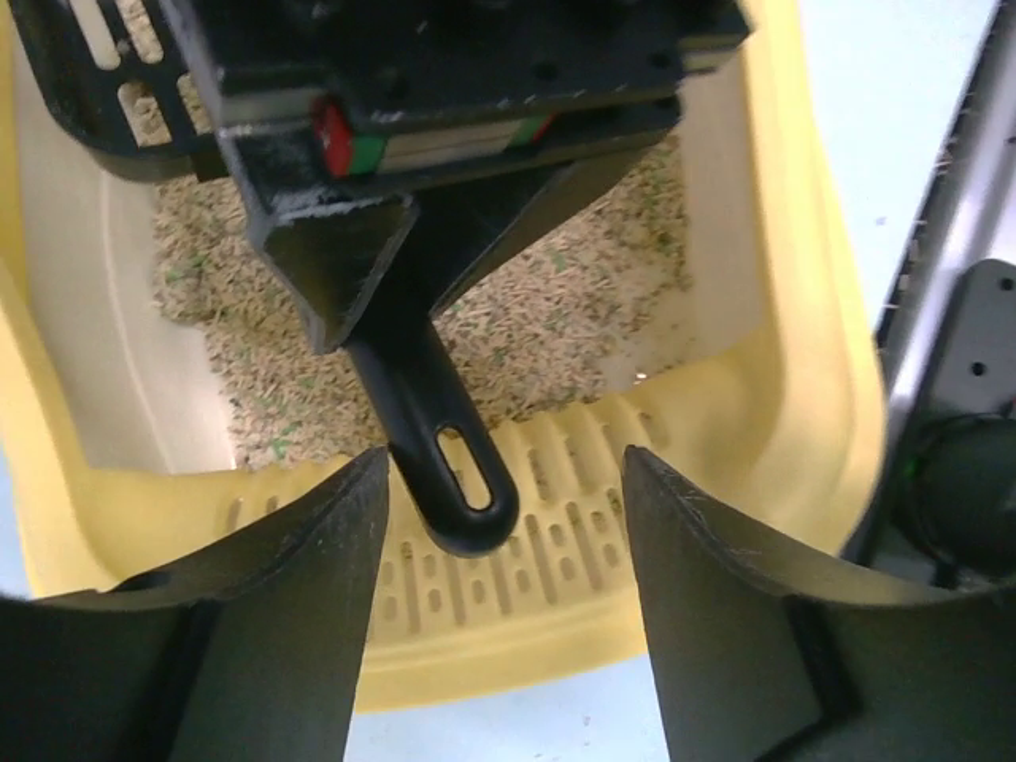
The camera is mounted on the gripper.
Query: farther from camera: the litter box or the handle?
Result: The litter box
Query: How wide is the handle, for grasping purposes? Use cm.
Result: About 2.1 centimeters
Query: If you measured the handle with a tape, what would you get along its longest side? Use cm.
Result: About 5.9 centimeters
